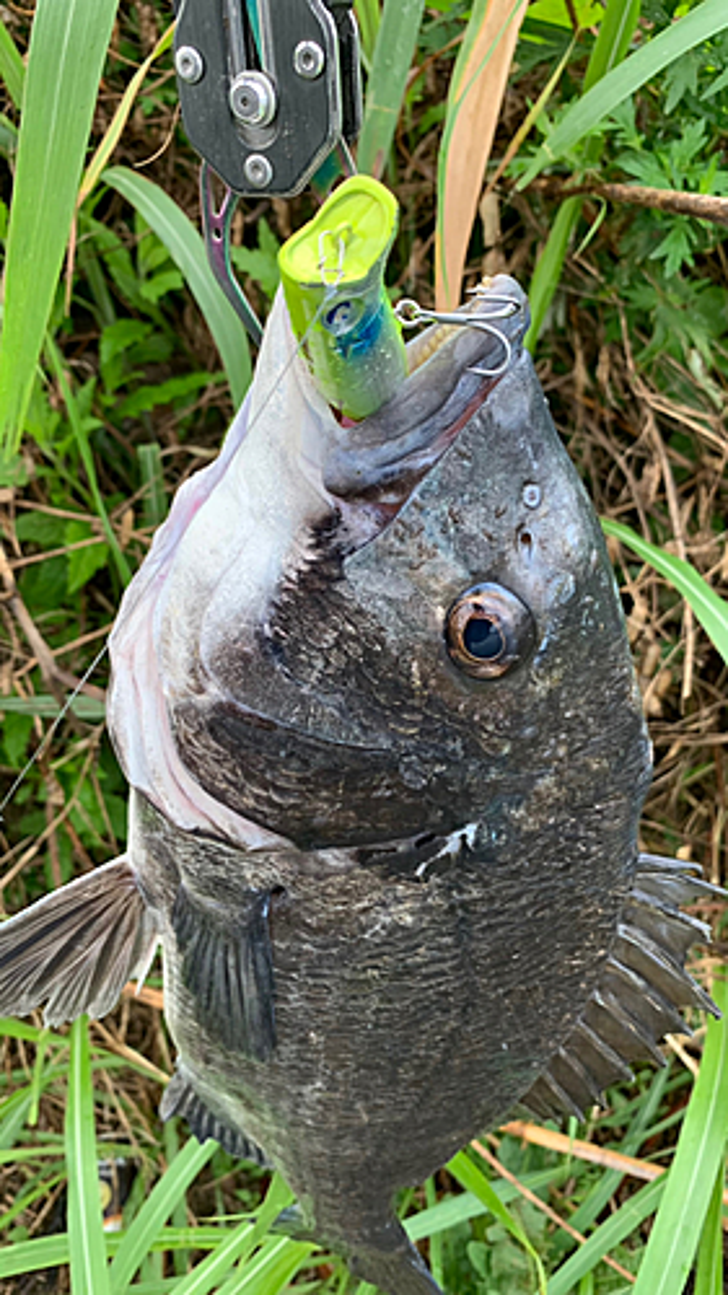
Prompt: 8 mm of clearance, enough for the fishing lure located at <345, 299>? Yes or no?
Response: No.

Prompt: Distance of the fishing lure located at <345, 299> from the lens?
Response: ~0.326 m.

